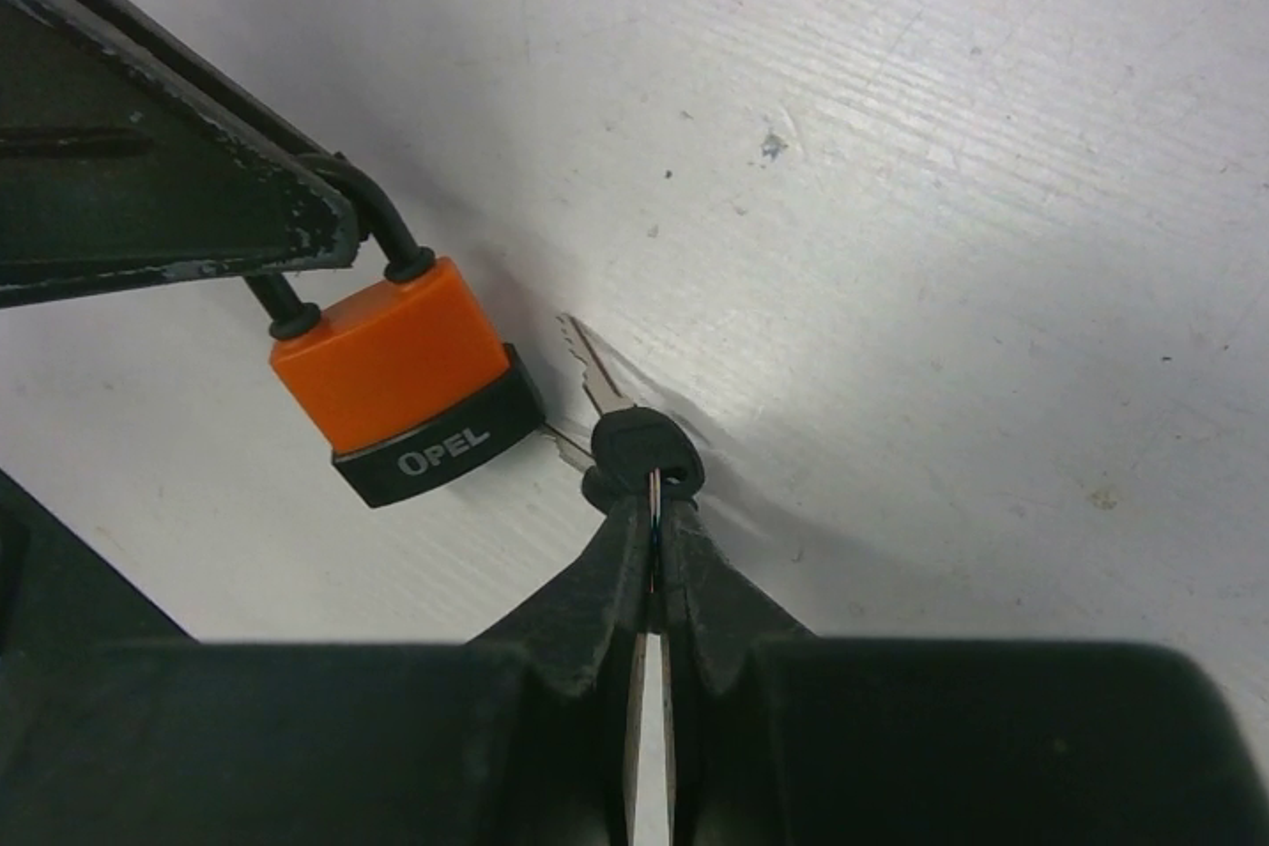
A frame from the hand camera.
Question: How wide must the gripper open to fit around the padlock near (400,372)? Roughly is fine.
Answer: 0.04 meters.

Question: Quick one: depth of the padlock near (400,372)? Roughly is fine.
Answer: 0.16 meters.

